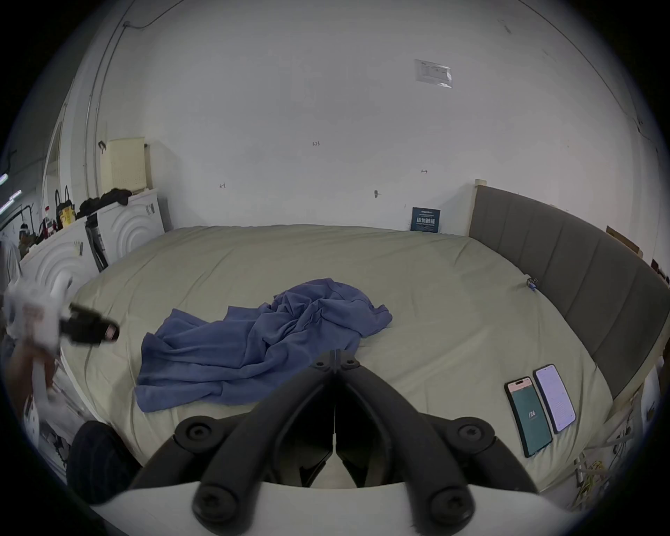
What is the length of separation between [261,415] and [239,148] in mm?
1349

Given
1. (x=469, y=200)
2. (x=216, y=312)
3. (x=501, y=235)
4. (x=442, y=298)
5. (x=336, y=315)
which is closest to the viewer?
(x=336, y=315)

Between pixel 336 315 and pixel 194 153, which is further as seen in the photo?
pixel 194 153

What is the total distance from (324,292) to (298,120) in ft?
3.310

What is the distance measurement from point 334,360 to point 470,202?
1305mm

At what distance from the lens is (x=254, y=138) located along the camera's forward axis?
956 millimetres

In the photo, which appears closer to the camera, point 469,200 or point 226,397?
point 226,397

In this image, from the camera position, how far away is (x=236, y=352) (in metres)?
0.316

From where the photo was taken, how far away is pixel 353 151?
962mm

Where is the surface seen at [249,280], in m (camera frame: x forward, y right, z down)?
(0.558, -0.258, 0.036)

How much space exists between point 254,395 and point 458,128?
1414mm

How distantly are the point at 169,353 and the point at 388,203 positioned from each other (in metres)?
1.158

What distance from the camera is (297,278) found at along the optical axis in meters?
0.574

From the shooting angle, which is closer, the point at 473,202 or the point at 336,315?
the point at 336,315

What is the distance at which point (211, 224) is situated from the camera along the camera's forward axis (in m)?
1.244

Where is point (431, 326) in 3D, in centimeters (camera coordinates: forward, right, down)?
(39.5, 21.5, 12.8)

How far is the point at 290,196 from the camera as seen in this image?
1112 mm

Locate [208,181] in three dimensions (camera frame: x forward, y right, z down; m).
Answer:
(1.099, -0.876, -0.595)

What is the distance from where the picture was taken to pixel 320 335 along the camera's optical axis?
350 mm

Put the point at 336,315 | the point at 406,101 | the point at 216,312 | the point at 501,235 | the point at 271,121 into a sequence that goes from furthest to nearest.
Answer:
1. the point at 271,121
2. the point at 406,101
3. the point at 501,235
4. the point at 216,312
5. the point at 336,315

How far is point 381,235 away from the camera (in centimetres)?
92.9

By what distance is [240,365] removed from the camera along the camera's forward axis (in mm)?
294

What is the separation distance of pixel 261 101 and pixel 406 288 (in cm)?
125.4
